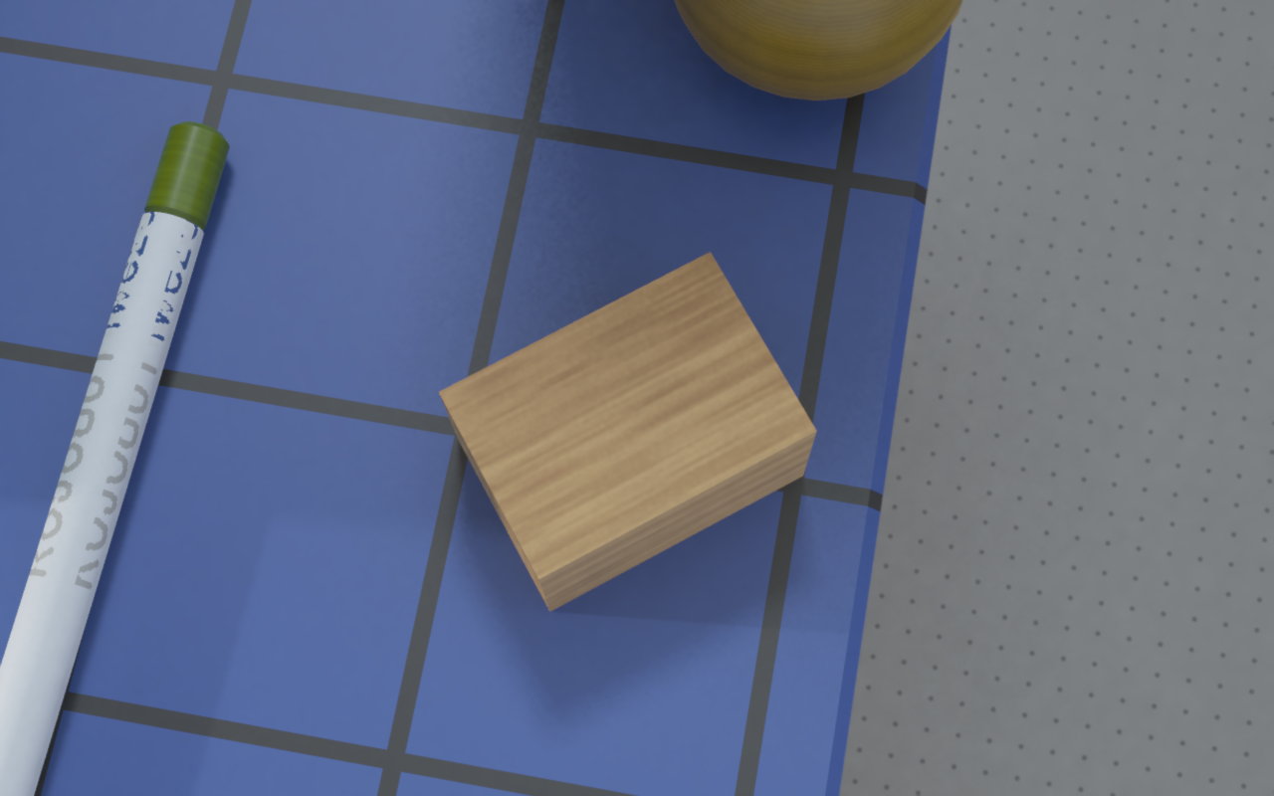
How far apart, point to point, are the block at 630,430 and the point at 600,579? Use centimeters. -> 2.6
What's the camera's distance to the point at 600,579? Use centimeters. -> 24.6
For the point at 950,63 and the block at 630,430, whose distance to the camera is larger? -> point at 950,63
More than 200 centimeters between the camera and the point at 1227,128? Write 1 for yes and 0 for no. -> 0
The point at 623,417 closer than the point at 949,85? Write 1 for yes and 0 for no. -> 1
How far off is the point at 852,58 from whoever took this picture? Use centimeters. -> 24.2
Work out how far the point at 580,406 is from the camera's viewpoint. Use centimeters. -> 23.3
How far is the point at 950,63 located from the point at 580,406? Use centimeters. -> 108.4
